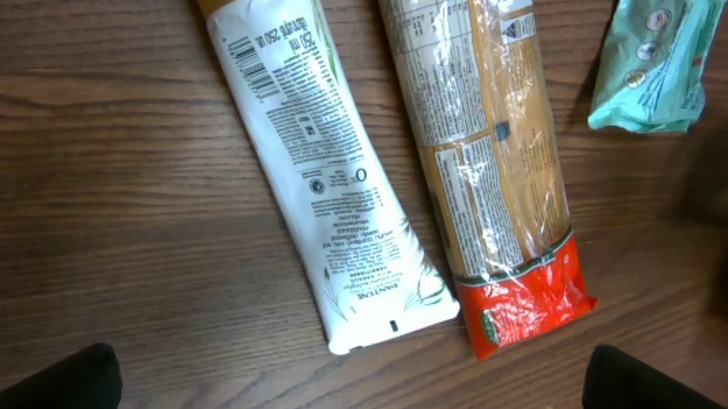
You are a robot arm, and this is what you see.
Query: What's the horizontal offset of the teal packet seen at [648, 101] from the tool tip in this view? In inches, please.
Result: 7.3 in right, roughly.
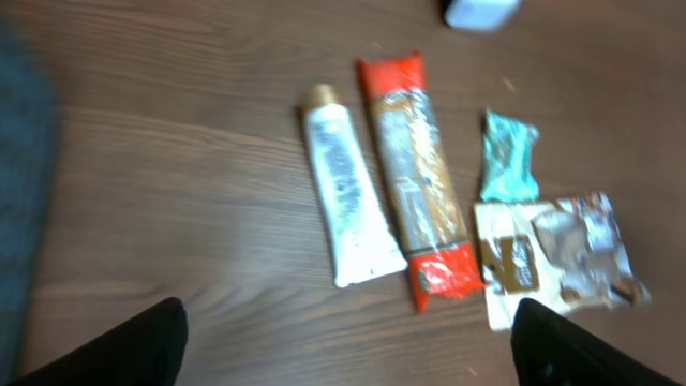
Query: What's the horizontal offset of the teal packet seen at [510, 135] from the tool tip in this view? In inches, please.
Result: 8.6 in right, roughly.
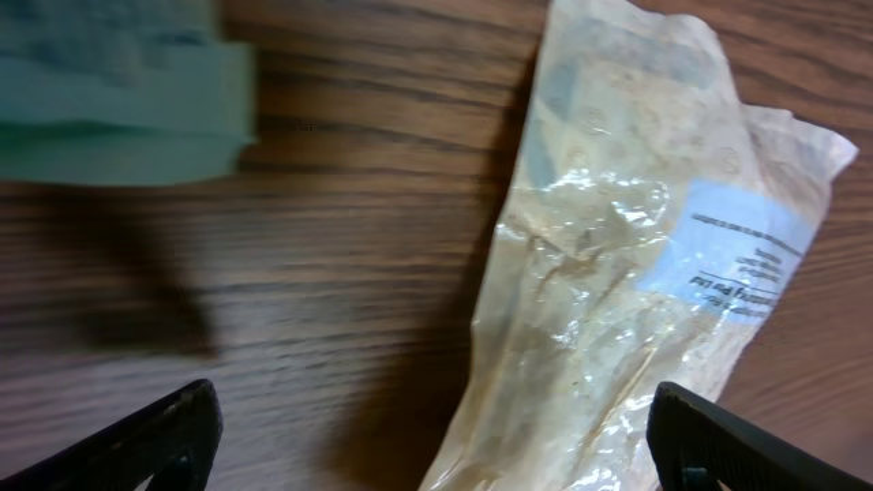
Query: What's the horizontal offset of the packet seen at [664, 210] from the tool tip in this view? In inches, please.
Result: 2.4 in right, roughly.
